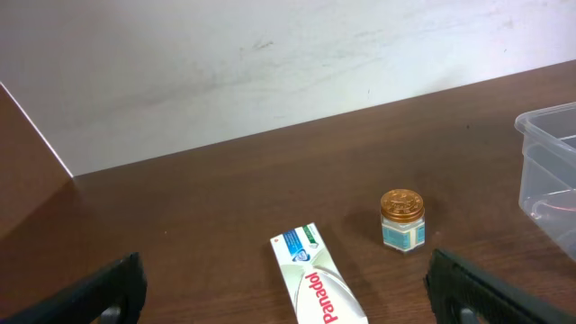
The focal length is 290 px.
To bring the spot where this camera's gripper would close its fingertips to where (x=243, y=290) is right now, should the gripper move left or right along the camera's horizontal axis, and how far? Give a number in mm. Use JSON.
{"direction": "left", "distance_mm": 46}

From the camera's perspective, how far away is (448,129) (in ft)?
1.535

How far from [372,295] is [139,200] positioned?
1.405 ft

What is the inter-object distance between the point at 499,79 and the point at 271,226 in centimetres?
54.7

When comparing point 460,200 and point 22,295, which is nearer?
point 460,200

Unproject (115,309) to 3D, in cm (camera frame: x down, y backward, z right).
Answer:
(4.0, -8.0, -4.8)

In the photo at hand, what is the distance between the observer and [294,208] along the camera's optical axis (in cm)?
39.3

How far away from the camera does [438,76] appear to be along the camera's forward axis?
1.926 ft

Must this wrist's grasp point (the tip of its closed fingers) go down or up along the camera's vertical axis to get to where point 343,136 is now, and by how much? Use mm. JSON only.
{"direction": "up", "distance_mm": 83}

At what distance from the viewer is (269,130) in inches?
25.16

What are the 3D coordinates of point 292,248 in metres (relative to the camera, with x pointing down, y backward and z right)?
(0.086, -0.294, 0.004)

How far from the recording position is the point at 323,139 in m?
0.543

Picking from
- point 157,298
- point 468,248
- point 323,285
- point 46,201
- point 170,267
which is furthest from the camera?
point 46,201

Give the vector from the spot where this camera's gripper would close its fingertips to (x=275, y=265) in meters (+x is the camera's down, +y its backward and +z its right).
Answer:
(0.078, -0.222, -0.013)

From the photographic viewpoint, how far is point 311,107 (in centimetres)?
61.9

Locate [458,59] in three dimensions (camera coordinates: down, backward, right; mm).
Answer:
(-204, -571, 335)

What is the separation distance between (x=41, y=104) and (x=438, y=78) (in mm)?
831

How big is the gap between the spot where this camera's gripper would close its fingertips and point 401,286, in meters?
0.210

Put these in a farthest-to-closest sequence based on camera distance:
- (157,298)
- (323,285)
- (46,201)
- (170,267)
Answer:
(46,201) > (170,267) > (157,298) > (323,285)

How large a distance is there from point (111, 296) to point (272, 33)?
0.549 m

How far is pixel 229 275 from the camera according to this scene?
32.1 cm

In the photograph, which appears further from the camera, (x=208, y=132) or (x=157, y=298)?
(x=208, y=132)

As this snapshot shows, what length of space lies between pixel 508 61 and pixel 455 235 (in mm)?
472

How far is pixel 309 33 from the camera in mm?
549

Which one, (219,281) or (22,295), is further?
(22,295)

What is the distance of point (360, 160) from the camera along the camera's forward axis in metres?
0.454

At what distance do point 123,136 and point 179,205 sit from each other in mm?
294
